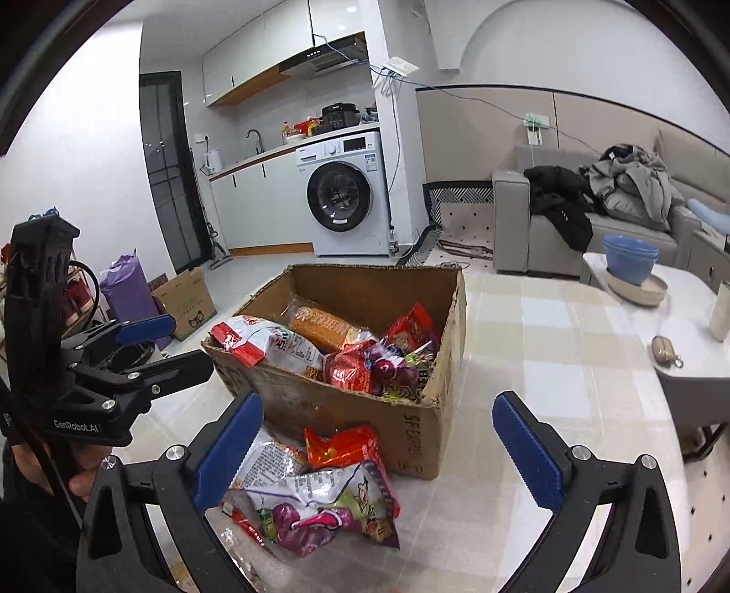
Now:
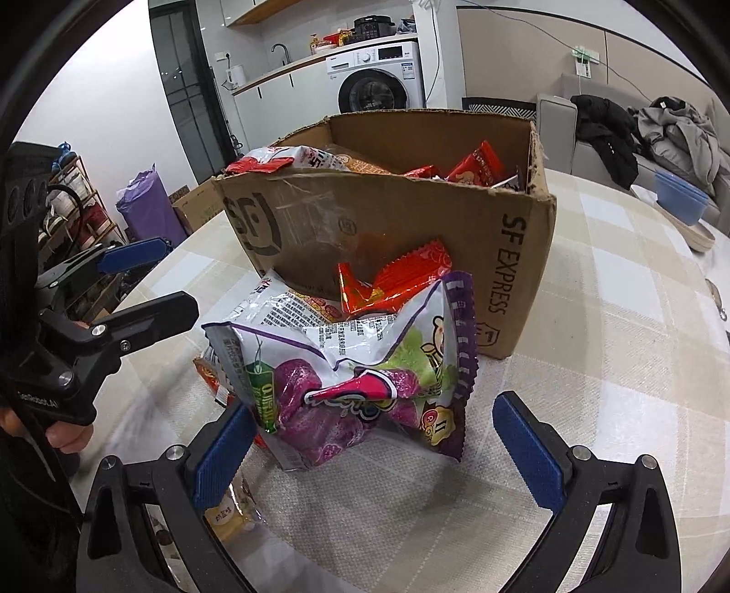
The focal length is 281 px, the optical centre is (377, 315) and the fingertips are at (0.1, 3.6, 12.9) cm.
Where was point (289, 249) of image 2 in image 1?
[266, 401]
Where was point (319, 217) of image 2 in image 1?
[286, 394]
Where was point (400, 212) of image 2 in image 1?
[343, 406]
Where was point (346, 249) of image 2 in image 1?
[309, 415]
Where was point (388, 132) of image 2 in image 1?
[341, 284]
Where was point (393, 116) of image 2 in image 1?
[345, 269]
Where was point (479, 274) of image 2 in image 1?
[397, 441]
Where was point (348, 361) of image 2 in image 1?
[314, 503]
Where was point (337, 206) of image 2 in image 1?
[299, 392]
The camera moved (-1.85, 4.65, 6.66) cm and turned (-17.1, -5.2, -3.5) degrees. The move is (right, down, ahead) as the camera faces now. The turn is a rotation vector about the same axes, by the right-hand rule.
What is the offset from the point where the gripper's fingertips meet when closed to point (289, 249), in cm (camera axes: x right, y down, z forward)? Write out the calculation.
Match in image 1: (266, 401)
Lens distortion: too large to triangulate
Estimated depth ≈ 17.0 cm
Right of the camera ≈ -5.7 cm
Down from the camera ≈ -4.2 cm
From the fingertips = (right, down, depth) − fingertips = (-5.7, -4.2, 17.0) − (0.1, 3.6, 12.9) = (-5.8, -7.8, 4.1) cm
Would the fingertips close on that exact spot? no
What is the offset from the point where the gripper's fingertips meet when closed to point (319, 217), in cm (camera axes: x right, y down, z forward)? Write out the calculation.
Match in image 1: (286, 394)
Lens distortion: too large to triangulate
Estimated depth ≈ 13.6 cm
Right of the camera ≈ -3.0 cm
Down from the camera ≈ -5.1 cm
From the fingertips = (right, down, depth) − fingertips = (-3.0, -5.1, 13.6) − (0.1, 3.6, 12.9) = (-3.1, -8.7, 0.7) cm
Would the fingertips close on that exact spot? no
